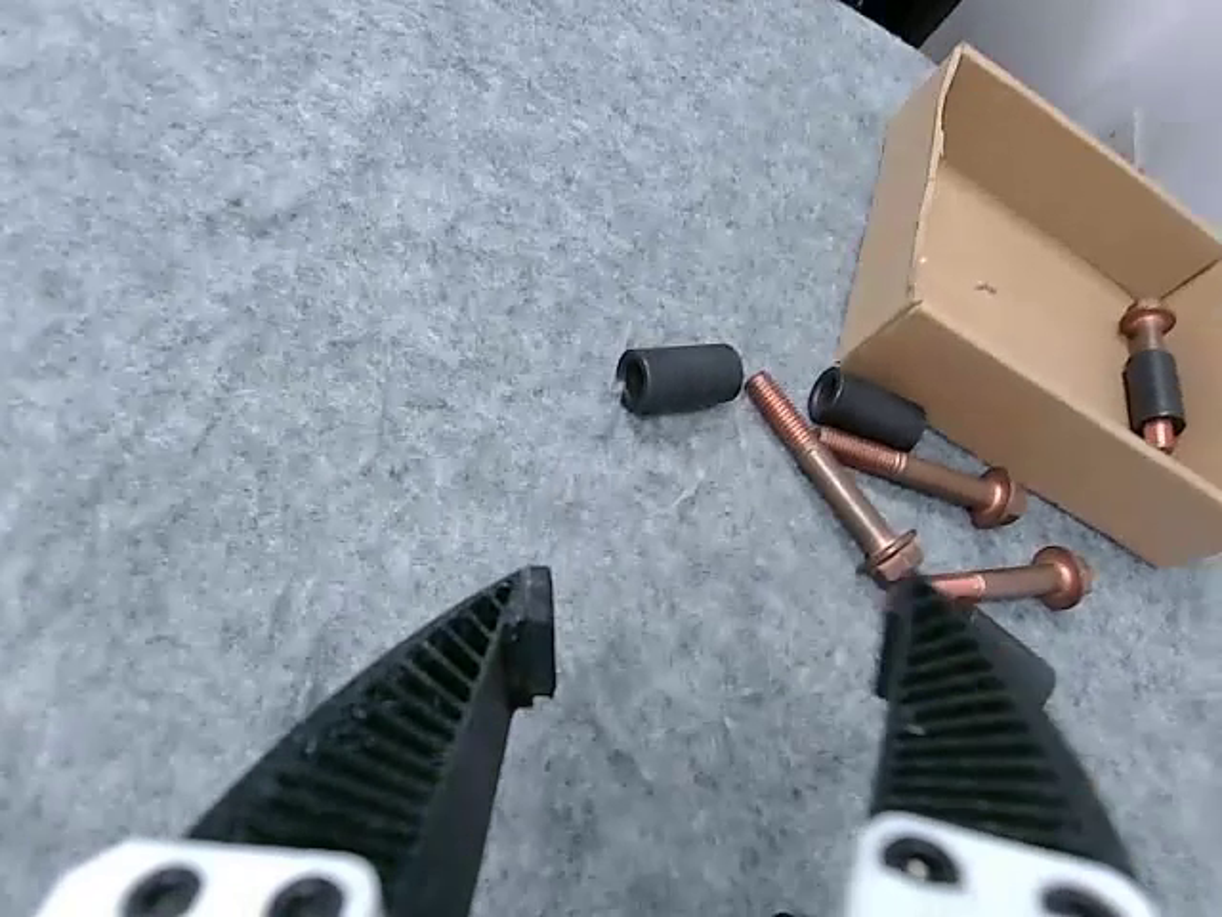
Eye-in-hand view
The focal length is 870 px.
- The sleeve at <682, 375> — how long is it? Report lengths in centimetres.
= 3.9
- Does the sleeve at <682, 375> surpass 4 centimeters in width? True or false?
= false
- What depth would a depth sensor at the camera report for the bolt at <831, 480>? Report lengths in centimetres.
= 26.6
